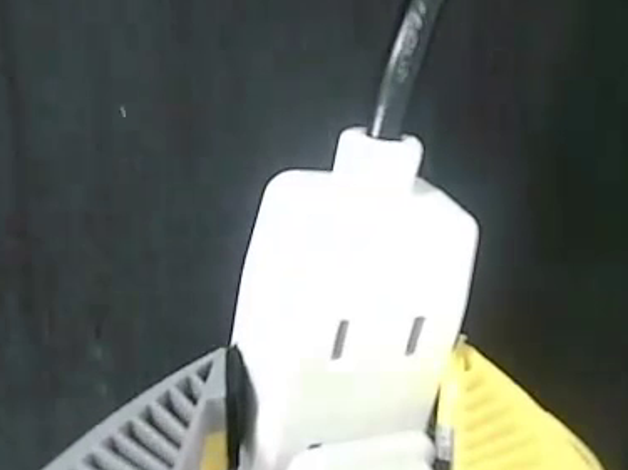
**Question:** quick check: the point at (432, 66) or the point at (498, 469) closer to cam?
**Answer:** the point at (498, 469)

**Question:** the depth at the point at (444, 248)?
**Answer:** 11.3 centimeters

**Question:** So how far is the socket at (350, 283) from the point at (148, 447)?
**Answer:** 3.6 centimeters

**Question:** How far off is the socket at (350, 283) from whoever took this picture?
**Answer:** 11.1 centimeters

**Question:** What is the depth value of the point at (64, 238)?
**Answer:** 16.6 centimeters

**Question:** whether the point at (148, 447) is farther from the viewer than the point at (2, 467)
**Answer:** no

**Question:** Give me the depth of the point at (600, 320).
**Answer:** 15.9 centimeters

